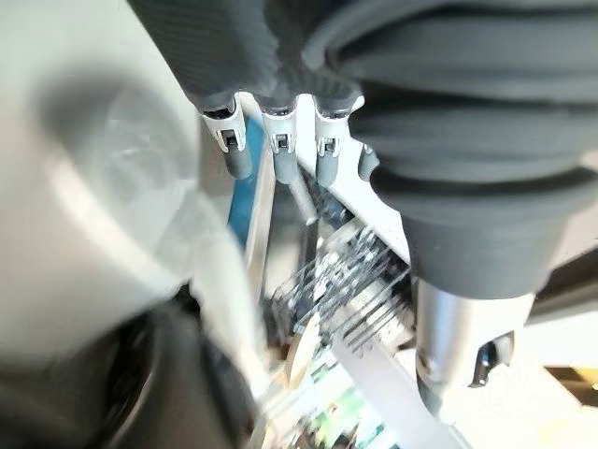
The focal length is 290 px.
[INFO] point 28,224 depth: 15.5 centimeters
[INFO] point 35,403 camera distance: 13.3 centimeters
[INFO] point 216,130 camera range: 13.2 centimeters
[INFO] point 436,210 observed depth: 6.3 centimeters
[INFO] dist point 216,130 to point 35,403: 15.1 centimeters
